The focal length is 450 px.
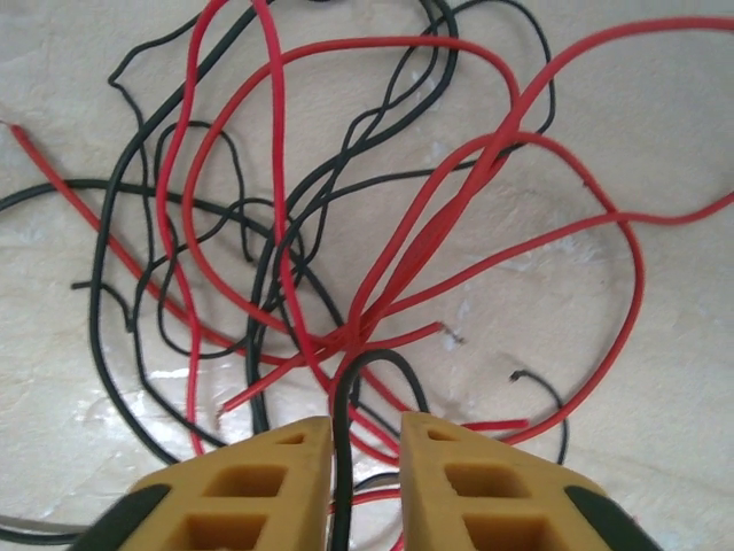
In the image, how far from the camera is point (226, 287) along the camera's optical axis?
0.148m

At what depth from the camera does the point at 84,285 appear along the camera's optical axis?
0.154m

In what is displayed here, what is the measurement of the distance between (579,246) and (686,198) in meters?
0.045

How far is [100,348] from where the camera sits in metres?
0.151

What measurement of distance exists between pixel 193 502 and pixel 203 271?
0.323 ft

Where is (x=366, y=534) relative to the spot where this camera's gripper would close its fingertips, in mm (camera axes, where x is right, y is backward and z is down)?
(0, -73, 63)

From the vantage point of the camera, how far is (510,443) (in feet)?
0.544

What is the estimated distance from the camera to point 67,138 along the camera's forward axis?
0.152m

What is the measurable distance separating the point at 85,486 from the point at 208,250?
9.4 centimetres

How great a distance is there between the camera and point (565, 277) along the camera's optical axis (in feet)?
0.547

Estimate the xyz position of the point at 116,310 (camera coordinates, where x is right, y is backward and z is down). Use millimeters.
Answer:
(-86, -156, 13)

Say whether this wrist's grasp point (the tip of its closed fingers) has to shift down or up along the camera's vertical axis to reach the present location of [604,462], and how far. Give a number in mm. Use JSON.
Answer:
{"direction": "down", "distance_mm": 39}

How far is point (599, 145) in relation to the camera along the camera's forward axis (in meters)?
0.165

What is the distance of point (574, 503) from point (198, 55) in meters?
0.164

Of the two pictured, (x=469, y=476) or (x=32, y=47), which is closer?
(x=469, y=476)

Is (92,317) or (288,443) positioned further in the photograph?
(92,317)

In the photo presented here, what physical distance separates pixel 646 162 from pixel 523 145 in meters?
0.048

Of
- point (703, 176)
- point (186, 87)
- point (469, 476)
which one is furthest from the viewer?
point (703, 176)

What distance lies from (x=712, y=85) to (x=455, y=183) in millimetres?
104

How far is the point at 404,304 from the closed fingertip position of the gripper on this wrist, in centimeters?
7.1

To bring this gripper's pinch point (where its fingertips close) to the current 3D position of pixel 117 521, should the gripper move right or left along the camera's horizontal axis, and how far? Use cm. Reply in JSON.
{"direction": "left", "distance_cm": 3.2}

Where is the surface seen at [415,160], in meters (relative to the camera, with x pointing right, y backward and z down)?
(0.018, -0.160, -0.040)

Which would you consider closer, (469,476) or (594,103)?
(469,476)

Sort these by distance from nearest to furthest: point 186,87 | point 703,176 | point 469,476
point 469,476 → point 186,87 → point 703,176

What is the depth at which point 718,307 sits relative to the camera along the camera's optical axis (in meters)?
0.171

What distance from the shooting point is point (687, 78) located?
166 mm

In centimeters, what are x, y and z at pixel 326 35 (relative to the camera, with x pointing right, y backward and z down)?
(-1.3, -15.6, -8.2)
